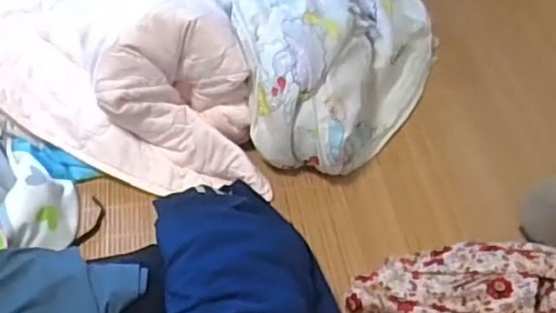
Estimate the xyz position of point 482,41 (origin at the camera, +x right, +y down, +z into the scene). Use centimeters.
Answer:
(36.2, -20.4, 117.6)

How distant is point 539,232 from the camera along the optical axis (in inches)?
33.46

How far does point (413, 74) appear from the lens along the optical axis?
1064mm

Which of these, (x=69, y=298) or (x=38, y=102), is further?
(x=38, y=102)

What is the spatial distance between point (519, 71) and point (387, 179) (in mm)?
364

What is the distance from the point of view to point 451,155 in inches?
39.28

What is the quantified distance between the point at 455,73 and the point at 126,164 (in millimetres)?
579

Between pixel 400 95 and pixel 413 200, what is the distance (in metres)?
0.19

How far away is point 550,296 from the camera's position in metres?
0.77

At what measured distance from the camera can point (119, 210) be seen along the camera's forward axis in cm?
88.6

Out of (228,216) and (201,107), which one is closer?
(228,216)

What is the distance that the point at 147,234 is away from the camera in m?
0.87

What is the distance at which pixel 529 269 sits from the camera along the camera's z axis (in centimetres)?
78.3

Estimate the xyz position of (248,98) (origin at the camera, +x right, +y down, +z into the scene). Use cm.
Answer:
(-4.3, -8.0, 89.8)

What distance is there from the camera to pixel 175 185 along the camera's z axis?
35.81 inches

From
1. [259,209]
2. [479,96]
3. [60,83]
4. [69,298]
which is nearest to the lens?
[69,298]

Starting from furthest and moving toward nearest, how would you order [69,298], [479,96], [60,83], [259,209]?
[479,96] → [60,83] → [259,209] → [69,298]

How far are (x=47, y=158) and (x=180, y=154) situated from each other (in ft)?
0.63

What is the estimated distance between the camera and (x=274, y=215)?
842mm

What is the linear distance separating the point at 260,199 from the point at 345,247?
133mm

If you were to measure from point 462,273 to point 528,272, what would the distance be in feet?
0.26

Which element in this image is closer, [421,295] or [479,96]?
[421,295]

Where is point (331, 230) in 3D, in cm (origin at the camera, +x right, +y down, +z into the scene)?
(7.3, 10.3, 88.3)
